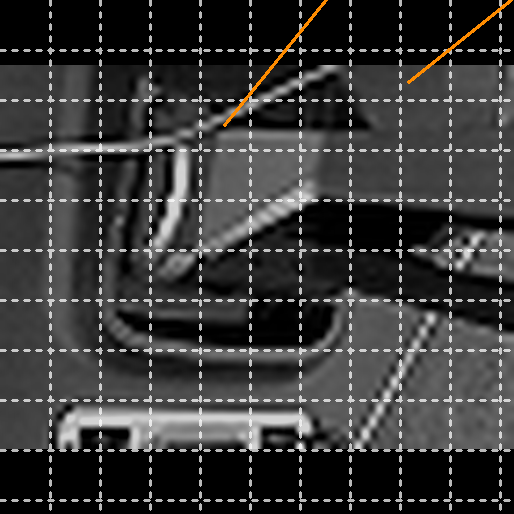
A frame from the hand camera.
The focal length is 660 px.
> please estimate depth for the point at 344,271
Close to 315 millimetres.
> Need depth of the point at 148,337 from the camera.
That's 451 millimetres.
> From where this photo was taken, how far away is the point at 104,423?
447 millimetres from the camera.
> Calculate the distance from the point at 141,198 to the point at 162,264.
Straight line: 45 millimetres.
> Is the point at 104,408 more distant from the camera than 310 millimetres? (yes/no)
yes
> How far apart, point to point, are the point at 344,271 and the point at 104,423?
roughly 225 millimetres
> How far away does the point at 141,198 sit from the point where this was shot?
Estimated at 411 millimetres.
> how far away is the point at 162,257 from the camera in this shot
Around 398 millimetres.
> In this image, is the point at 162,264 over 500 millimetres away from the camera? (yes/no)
no
